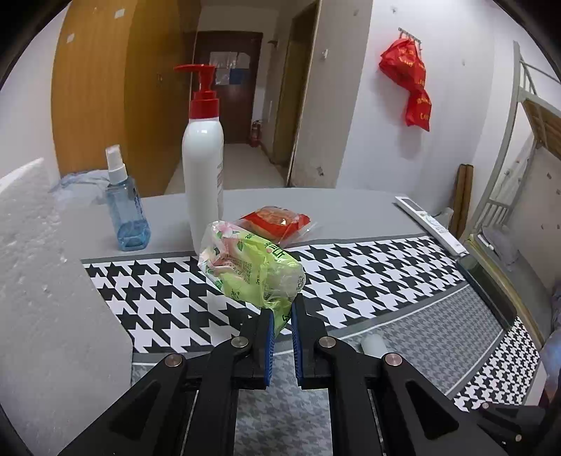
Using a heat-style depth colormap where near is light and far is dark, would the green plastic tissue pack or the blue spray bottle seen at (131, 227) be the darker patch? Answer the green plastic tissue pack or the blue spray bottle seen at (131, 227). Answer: the blue spray bottle
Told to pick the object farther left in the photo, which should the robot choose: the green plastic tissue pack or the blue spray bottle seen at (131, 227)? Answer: the blue spray bottle
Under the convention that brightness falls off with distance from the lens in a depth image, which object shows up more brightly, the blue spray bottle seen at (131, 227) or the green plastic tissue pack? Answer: the green plastic tissue pack
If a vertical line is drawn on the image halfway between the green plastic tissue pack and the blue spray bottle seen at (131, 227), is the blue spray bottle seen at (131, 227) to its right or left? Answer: left
